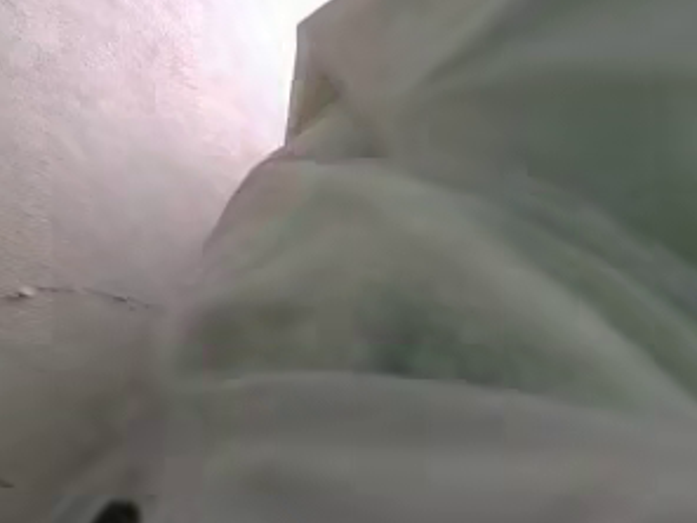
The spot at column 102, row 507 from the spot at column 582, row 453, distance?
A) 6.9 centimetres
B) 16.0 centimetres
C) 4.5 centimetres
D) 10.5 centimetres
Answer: C
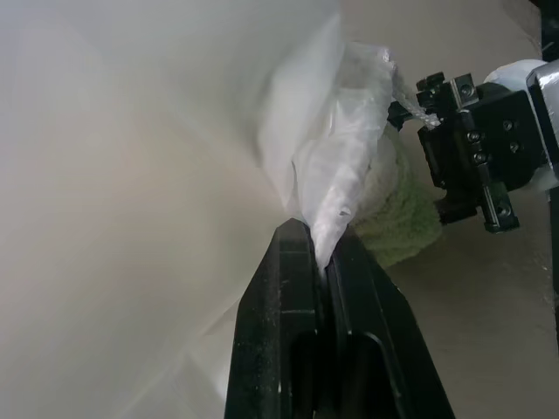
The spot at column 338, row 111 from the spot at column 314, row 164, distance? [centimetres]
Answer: 1.8 centimetres
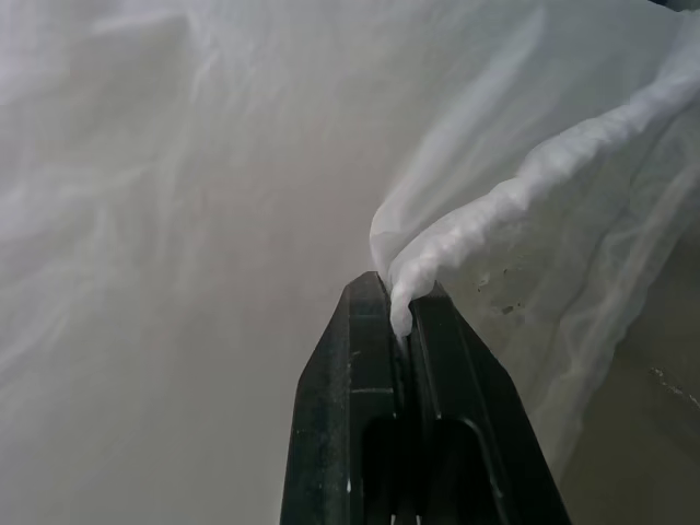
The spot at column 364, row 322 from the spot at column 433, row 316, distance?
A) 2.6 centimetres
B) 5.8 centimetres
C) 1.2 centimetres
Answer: C
